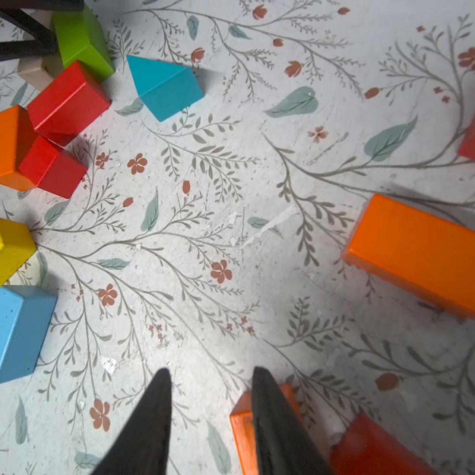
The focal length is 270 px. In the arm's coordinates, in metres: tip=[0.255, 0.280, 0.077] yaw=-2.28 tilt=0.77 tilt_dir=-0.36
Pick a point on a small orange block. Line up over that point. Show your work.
Small orange block: at (238, 432)
Where the gripper would land: (251, 354)
Gap right in the image ~ -0.001 m
Gap up in the image ~ -0.028 m
Image right, in the arm's axes = (cos(yaw), sin(yaw)) = (cos(-2.28), sin(-2.28)) = (-0.651, -0.759)
Image up, in the arm's axes = (-sin(yaw), cos(yaw)) = (0.759, -0.651)
Move = gap right * image right + gap up * image up = -0.001 * (-0.651, -0.759) + (-0.028) * (0.759, -0.651) = (-0.021, 0.019) m
Goal = tip + move = (0.255, 0.280) + (-0.021, 0.019) = (0.234, 0.299) m
Length of the move = sqrt((-0.021)**2 + 0.019**2) = 0.028 m
Already lined up (within 0.02 m)? 0.028 >= 0.02, so no
